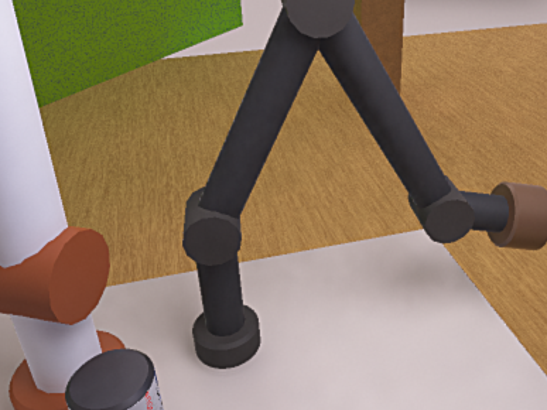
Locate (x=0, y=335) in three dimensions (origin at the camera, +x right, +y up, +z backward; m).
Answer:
(-0.310, -0.148, -0.686)

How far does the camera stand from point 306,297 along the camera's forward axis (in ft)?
2.289

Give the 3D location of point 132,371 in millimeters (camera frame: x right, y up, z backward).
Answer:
(-109, -129, -459)

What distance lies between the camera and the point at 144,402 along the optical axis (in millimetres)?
447

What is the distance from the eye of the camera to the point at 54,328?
52.3 centimetres

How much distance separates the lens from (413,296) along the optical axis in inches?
26.91

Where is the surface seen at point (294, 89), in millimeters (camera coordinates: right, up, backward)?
(19, 100, -474)

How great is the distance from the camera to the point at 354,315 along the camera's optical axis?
2.177ft

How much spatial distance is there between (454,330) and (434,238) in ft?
0.416

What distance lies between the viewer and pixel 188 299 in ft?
2.341

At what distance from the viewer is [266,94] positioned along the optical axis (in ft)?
1.541

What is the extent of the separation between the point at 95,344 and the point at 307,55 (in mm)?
346

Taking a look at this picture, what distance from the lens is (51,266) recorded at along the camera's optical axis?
474 mm

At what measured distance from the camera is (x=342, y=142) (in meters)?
2.947
